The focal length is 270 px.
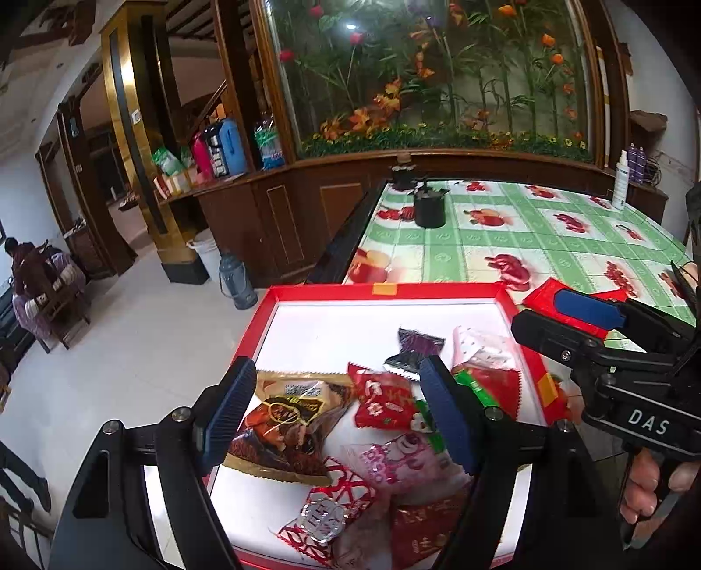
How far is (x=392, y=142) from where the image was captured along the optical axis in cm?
121.2

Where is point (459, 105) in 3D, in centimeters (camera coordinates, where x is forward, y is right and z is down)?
(102.1, 61.2, -90.8)

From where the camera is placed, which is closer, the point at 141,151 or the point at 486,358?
the point at 486,358

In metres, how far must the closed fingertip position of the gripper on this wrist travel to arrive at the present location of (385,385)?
0.054

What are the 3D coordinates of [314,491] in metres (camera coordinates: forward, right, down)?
(0.127, -0.014, 0.122)

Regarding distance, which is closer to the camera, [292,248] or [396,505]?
[396,505]

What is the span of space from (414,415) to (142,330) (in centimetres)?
208.2

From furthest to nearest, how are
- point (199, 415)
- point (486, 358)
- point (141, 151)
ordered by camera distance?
point (141, 151) → point (486, 358) → point (199, 415)

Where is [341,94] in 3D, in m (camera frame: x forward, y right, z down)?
(1.123, 0.022, -0.977)

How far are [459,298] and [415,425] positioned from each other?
0.545ft

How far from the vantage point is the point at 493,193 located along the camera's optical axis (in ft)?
1.783

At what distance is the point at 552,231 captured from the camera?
0.371 metres

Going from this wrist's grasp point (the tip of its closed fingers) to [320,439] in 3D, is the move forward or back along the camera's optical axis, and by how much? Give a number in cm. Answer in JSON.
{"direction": "forward", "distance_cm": 2.4}

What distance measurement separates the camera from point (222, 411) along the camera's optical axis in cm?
7.7

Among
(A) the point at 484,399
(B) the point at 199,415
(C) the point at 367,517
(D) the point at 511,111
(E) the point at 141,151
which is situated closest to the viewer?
(B) the point at 199,415

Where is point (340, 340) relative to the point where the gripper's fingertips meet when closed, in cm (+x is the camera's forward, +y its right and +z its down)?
(12.4, 0.3, 1.5)

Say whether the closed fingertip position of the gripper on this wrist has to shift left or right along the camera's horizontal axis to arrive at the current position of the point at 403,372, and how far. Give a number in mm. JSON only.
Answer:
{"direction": "right", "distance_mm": 50}

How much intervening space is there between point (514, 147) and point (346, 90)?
0.907 meters

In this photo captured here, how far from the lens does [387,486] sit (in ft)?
0.397

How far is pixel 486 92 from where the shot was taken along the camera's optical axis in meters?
0.935

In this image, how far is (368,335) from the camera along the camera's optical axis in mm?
255

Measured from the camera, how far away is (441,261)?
0.354 m

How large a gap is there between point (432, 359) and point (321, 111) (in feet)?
4.790

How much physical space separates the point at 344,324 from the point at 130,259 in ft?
11.954

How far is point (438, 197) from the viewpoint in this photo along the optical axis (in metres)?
0.412

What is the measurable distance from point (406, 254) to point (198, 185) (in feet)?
5.422

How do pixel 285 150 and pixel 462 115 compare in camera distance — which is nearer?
pixel 462 115
